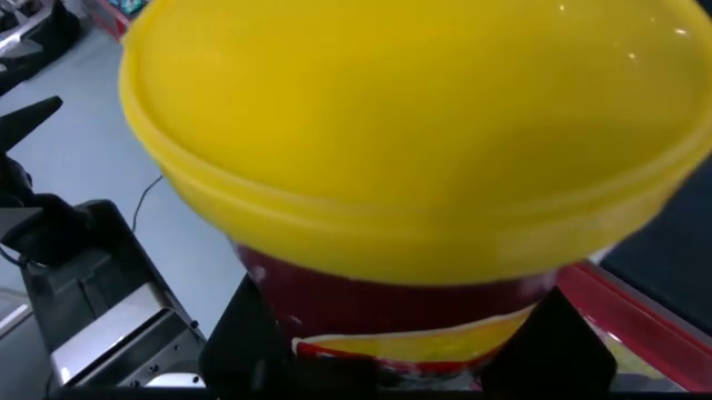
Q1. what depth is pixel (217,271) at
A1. ~5 ft.

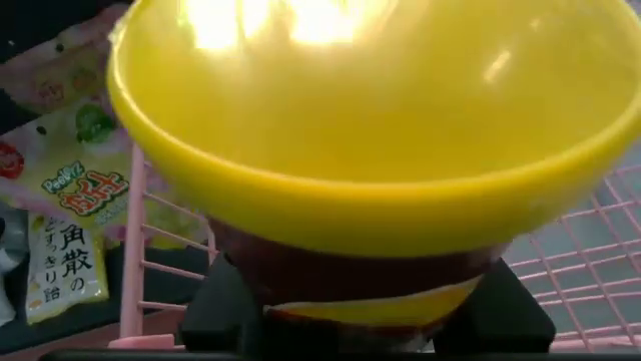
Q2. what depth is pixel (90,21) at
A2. ~1 ft.

